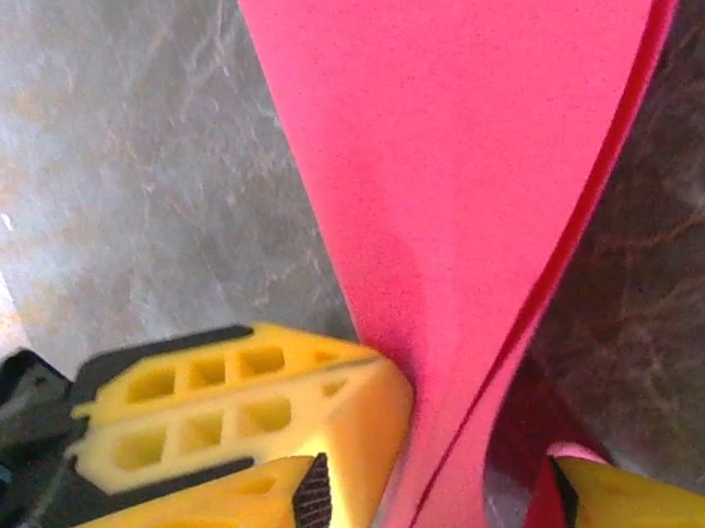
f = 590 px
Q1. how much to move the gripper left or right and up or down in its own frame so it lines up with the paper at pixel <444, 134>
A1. Right 0.1 centimetres; up 4.8 centimetres

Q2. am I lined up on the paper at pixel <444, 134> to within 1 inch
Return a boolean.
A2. False

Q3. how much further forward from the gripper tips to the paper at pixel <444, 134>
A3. About 3.1 centimetres

